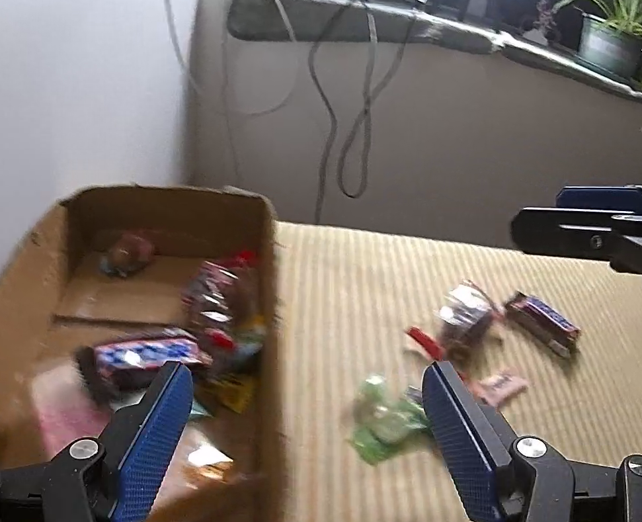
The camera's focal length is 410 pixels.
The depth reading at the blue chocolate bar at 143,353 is 18.4 centimetres.
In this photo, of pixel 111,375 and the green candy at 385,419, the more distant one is the green candy at 385,419.
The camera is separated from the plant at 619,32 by 52.9 centimetres.
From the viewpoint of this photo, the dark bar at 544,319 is 30.3 centimetres away.
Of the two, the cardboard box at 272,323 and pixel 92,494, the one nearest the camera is pixel 92,494.
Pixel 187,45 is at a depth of 51.5 centimetres.
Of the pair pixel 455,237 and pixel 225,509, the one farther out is pixel 455,237.
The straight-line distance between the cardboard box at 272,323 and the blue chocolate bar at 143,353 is 7.1 centimetres.
